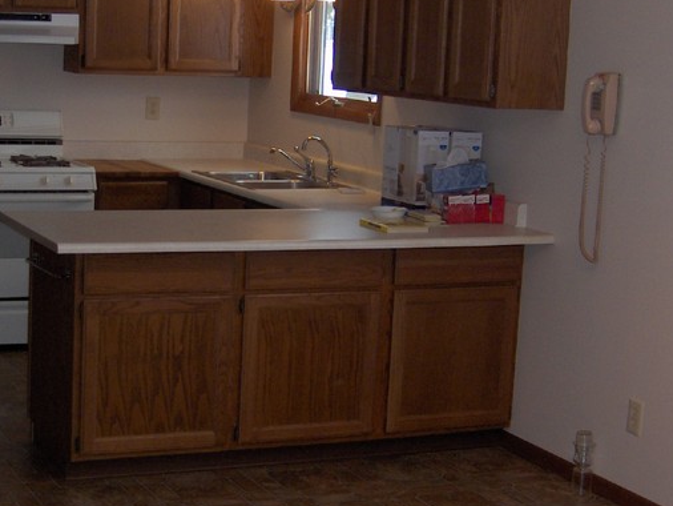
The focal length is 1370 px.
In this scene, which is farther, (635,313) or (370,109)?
(370,109)

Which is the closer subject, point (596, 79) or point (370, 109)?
point (596, 79)

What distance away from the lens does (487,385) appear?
204 inches

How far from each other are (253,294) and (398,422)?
760mm

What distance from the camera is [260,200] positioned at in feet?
19.2

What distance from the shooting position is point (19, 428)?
16.8ft

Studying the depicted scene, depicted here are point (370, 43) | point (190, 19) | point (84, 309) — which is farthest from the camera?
point (190, 19)

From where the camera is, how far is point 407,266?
4948mm

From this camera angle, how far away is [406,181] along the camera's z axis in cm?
542

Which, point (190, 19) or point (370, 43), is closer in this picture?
point (370, 43)

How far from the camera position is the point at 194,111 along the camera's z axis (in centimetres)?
735

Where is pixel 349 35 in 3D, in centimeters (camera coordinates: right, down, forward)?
(5, -88, 560)

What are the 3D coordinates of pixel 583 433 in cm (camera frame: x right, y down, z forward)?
(84, 61, 475)

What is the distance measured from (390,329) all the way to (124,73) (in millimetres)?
2503

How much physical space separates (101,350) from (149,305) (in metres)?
0.22

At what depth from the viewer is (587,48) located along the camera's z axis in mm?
4788

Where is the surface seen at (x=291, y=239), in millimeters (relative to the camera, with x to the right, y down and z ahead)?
(-153, -48, 4707)

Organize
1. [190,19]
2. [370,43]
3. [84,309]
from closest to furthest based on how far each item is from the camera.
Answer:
[84,309]
[370,43]
[190,19]

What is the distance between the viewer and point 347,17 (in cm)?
559

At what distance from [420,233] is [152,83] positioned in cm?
276

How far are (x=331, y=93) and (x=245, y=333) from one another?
2.15 meters

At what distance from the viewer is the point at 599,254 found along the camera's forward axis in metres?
4.77

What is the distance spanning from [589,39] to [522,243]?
764mm
